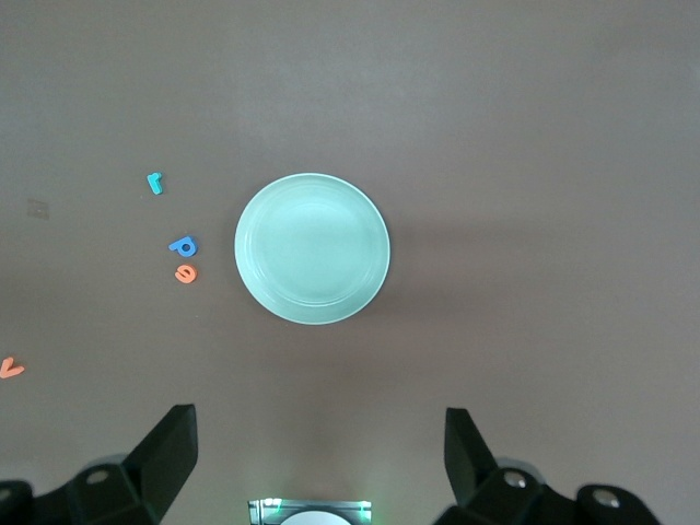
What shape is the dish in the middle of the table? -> It is round, like a circle.
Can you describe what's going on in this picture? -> A pale mint plate sits on a plain grey-brown surface, with a few small blue and orange letter-shaped pieces scattered to its left. Dark gripper parts reach in from the bottom corners, and part of a shiny object shows at the bottom edge between them.
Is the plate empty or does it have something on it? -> It's empty.
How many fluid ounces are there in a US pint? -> 16 US fluid ounces
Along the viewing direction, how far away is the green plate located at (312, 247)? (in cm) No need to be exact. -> 56cm.
